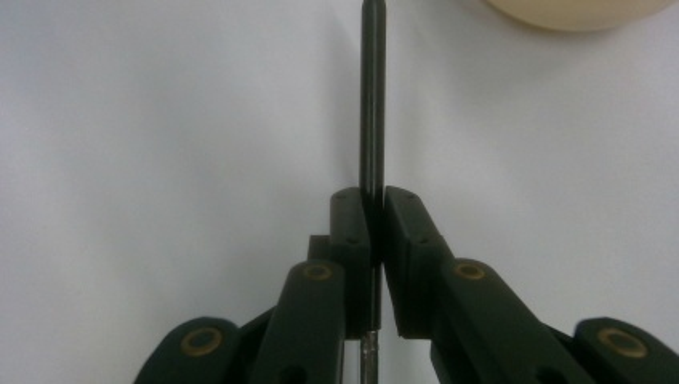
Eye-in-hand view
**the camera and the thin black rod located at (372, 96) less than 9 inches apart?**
Yep

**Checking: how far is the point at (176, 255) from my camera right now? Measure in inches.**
5.3 inches

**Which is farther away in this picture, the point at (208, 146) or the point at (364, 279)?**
The point at (208, 146)

